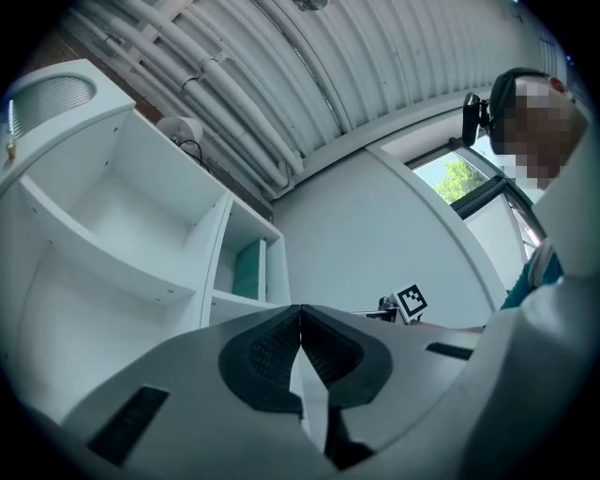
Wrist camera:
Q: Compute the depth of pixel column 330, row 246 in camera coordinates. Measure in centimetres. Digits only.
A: 84.7
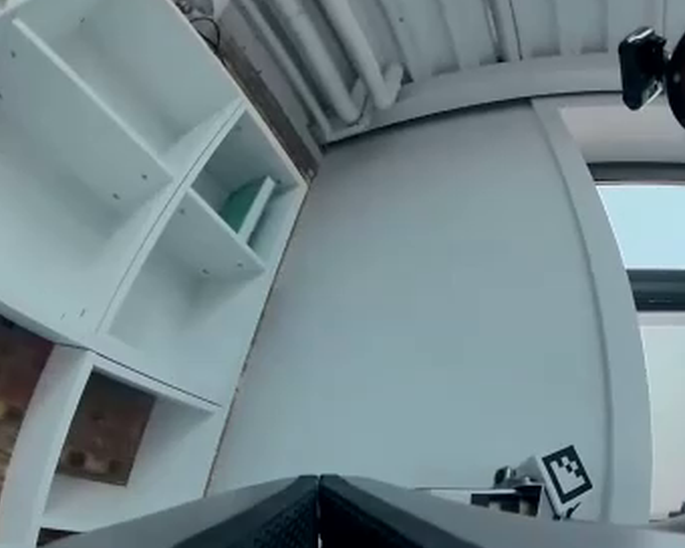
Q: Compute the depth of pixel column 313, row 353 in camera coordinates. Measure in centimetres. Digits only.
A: 92.3
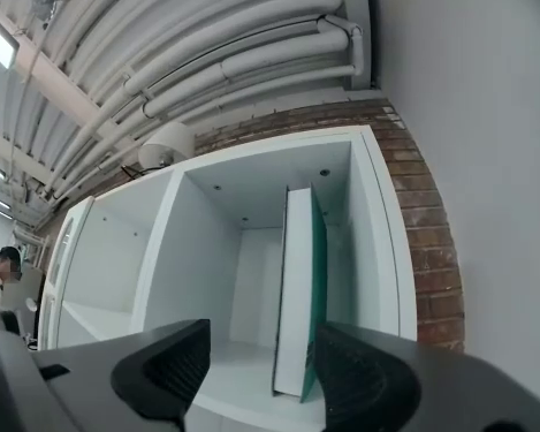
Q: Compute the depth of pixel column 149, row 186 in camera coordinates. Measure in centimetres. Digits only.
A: 32.7
